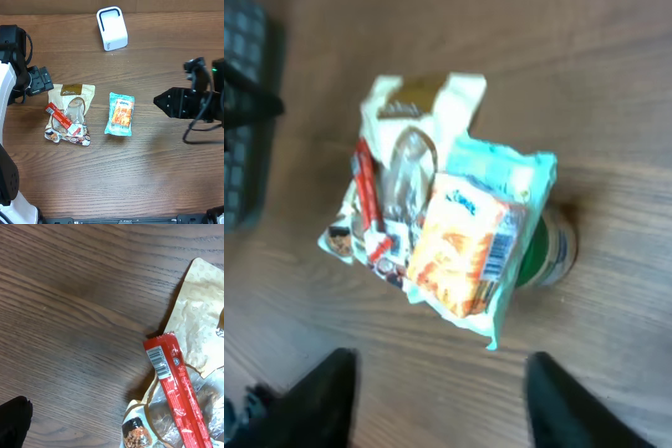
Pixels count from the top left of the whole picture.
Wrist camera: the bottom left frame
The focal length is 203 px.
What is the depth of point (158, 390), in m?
0.21
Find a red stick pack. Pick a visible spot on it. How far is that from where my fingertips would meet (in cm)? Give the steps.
Where the fingertips would meet: pixel (132, 408), depth ≈ 9.5 cm
Red stick pack: pixel (178, 392), depth ≈ 20.2 cm
Forward = object depth - fingertip depth = 20.2 - 9.5 = 10.7 cm
Right of the fingertips ≈ 4.5 cm
Down from the fingertips ≈ 2.2 cm
Total distance = √(forward² + right² + down²) = √(10.7² + 4.5² + 2.2²) = 11.8 cm
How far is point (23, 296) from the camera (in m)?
0.21
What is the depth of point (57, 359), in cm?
22.8
